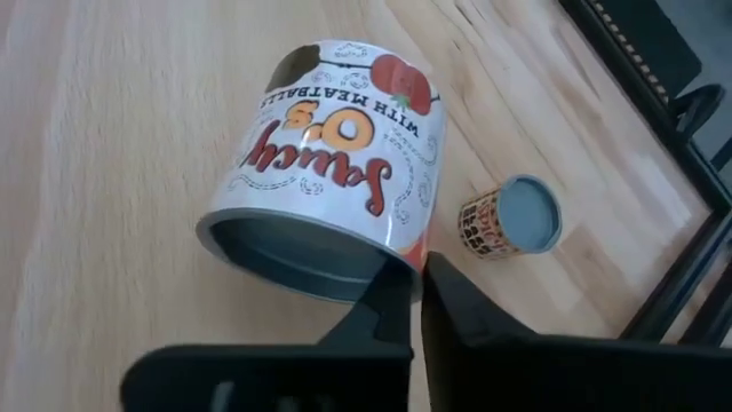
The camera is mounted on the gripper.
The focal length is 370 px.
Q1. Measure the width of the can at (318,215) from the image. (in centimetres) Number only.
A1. 5.8

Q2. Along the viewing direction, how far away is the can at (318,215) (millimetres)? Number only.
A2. 86

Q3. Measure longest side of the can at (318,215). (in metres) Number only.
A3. 0.089

